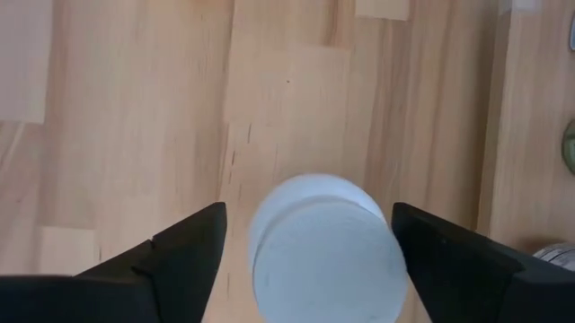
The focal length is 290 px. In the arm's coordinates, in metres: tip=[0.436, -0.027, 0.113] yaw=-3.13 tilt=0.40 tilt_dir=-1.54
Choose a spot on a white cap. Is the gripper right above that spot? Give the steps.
White cap: pixel (323, 247)
Going straight down, the gripper lands at: (312, 212)
Error right in the picture ≈ 0.001 m
Error up in the picture ≈ -0.007 m
Picture right, in the arm's axes = (cos(yaw), sin(yaw)) = (cos(-3.13), sin(-3.13)) = (-1.000, -0.012)
Picture up, in the arm's axes = (-sin(yaw), cos(yaw)) = (0.012, -1.000)
Move = error right · picture right + error up · picture up = 0.001 · (-1.000, -0.012) + (-0.007) · (0.012, -1.000) = (-0.001, 0.007) m
Goal = tip + move = (0.436, -0.027) + (-0.001, 0.007) = (0.435, -0.020) m
Distance to move = √((-0.001)² + 0.007²) = 0.007 m
Lined up (within 0.02 m)? 0.007 < 0.02, so yes
